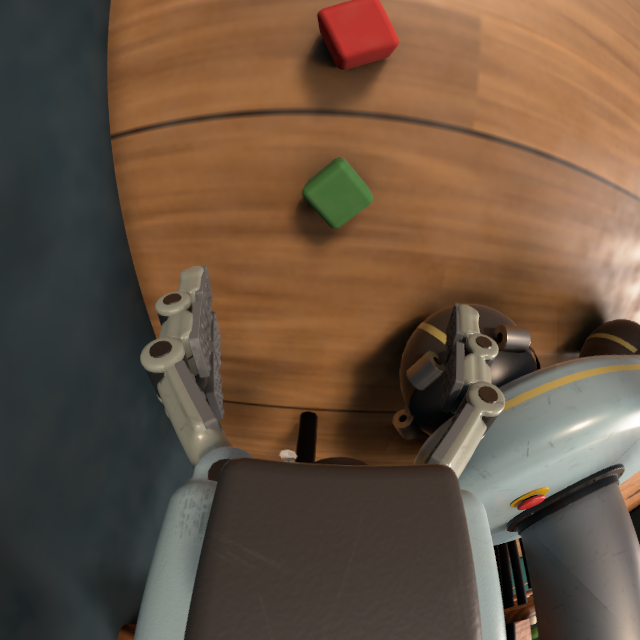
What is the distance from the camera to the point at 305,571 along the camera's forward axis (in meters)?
0.023

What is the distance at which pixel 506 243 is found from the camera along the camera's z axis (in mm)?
340

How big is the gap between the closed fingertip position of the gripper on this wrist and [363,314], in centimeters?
27.9

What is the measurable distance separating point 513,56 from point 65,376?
627mm

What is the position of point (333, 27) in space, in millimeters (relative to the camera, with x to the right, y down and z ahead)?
(12, -250, 172)

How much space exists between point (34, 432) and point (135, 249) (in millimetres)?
280

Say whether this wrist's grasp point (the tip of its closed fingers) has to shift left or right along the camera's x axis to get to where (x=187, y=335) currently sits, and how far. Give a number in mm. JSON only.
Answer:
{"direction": "left", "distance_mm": 50}

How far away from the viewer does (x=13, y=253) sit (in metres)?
0.170

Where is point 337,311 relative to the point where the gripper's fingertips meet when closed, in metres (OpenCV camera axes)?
(0.018, -0.007, 0.273)

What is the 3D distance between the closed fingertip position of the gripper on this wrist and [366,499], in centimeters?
11.8

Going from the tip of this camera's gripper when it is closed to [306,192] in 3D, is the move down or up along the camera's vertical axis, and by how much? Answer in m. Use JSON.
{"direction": "up", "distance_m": 0.118}

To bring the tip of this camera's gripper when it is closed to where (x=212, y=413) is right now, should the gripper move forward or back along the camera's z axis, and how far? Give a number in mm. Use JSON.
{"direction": "back", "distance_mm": 77}

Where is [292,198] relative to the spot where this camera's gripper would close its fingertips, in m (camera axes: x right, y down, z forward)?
(-0.038, -0.136, 0.183)

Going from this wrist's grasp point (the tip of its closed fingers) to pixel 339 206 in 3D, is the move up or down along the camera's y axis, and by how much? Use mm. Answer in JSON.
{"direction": "up", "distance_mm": 106}

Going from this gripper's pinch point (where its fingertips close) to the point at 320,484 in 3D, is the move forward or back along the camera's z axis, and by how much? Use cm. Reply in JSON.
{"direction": "back", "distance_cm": 11.3}

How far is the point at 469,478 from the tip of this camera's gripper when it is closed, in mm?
199

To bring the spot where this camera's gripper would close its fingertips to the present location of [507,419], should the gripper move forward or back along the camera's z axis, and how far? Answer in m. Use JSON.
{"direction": "forward", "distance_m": 0.067}

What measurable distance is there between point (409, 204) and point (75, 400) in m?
0.459

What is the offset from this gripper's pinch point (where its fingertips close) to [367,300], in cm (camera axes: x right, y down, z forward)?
(5.8, -2.2, 26.0)

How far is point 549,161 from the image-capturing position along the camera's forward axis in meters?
0.267
